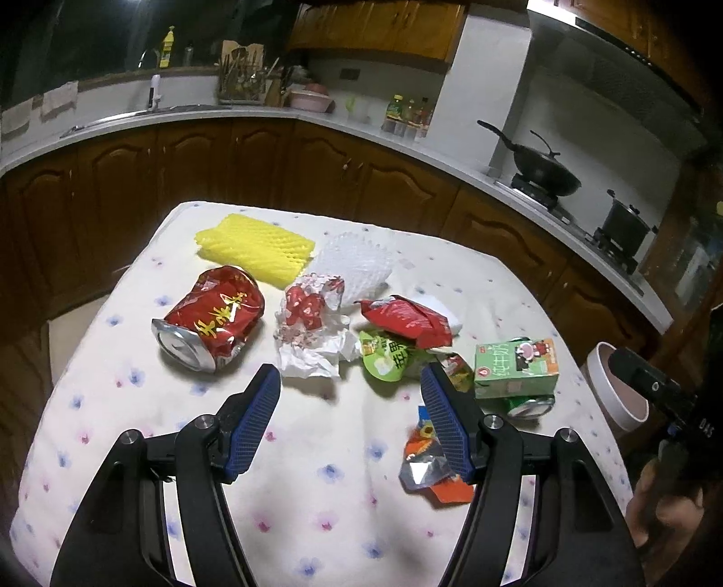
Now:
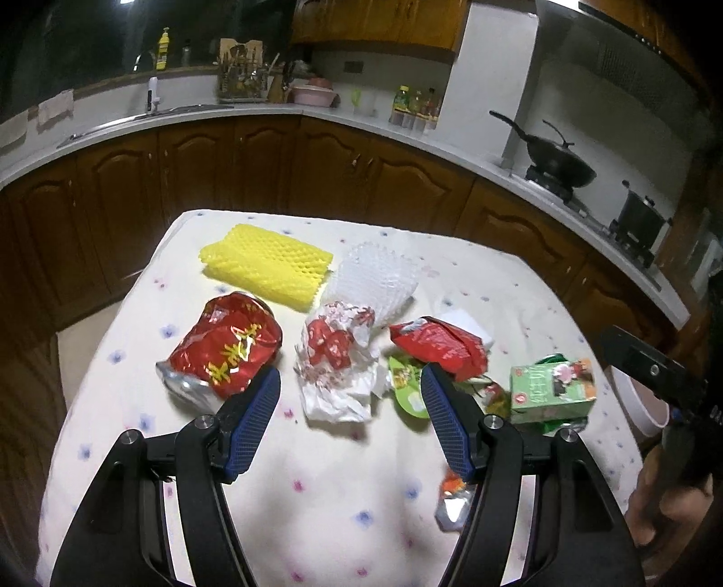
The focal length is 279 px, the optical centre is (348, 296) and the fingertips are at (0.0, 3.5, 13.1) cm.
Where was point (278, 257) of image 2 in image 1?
[265, 243]
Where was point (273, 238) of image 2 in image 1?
[262, 227]
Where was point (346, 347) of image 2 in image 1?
[317, 308]
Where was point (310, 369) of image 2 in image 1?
[287, 330]
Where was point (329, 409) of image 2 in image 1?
[301, 365]
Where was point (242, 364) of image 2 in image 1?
[228, 324]
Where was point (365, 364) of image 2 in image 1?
[335, 328]
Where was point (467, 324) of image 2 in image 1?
[435, 307]
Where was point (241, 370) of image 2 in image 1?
[226, 330]
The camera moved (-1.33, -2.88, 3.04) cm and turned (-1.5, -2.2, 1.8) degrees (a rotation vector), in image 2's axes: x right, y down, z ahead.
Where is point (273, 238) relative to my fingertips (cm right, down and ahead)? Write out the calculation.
Match in image 1: (262, 227)
Lens distortion: too large to triangulate
Depth ~ 32.6 cm
Right of the camera ~ -9.1 cm
Down from the camera ~ -7.0 cm
Offset = (right, down, depth) - fingertips = (-9.1, -7.0, 32.6) - (0.0, 3.5, 13.1) = (-9.1, -10.5, 19.5) cm
Between the fingers? no
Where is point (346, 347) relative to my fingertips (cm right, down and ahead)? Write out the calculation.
Match in image 1: (317, 308)
Lens distortion: small
Without the rotation = (317, 308) rotated by (1.5, 2.2, -1.8) degrees = (328, 301)
Parallax in y = 301 - 347 = -46 px
Pixels from centre = 301 - 296 = 5 px
Depth = (focal length * move down - pixels from centre * move ahead) / parallax = (279 * (-2.88) - 5 * 3.04) / (-46) = (-803.52 - 15.2) / (-46) = -818.72 / (-46) = 17.8 cm
Right of the camera = (x - centre x) * depth / focal length = (346 - 348) * 17.8 / 279 = -0.1 cm
Down from the camera = (y - centre y) * depth / focal length = (347 - 296) * 17.8 / 279 = 3.3 cm
Offset = (right, down, depth) - fingertips = (-0.1, 3.3, 17.8) - (0.0, 3.5, 13.1) = (-0.1, -0.2, 4.7) cm
Between the fingers? no
